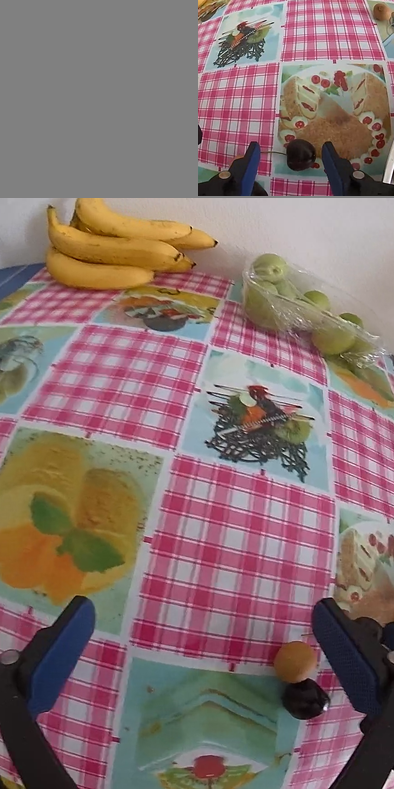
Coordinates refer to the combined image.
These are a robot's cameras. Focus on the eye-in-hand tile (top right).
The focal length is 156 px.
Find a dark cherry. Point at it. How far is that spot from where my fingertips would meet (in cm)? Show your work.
Where the fingertips would meet: pixel (290, 148), depth ≈ 12.9 cm
Dark cherry: pixel (301, 154), depth ≈ 12.1 cm
Ahead = object depth - fingertip depth = 12.1 - 12.9 = -0.8 cm
Right of the fingertips ≈ 0.8 cm
Down from the fingertips ≈ 0.4 cm
Straight-line distance = √(ahead² + right² + down²) = √((-0.8)² + 0.8² + 0.4²) = 1.2 cm
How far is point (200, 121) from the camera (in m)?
0.177
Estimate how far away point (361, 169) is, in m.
0.122
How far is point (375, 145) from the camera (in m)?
0.126
